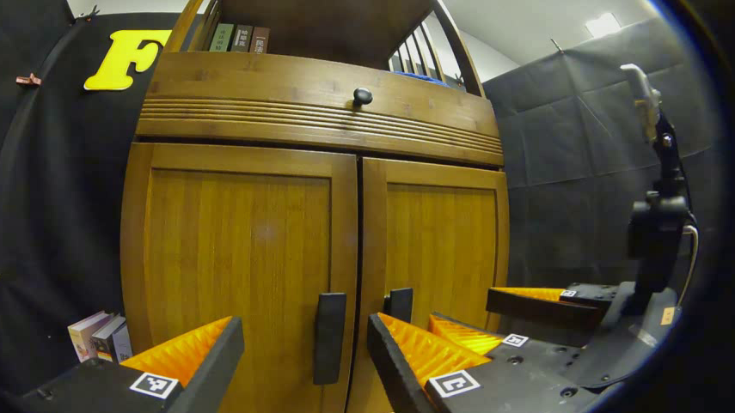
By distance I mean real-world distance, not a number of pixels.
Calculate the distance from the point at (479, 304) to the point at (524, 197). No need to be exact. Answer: 92 centimetres.
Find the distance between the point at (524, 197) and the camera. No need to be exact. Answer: 113 centimetres.
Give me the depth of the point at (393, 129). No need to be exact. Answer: 37 centimetres.
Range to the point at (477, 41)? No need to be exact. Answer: 189 centimetres.
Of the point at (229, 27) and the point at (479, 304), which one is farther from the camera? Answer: The point at (229, 27).
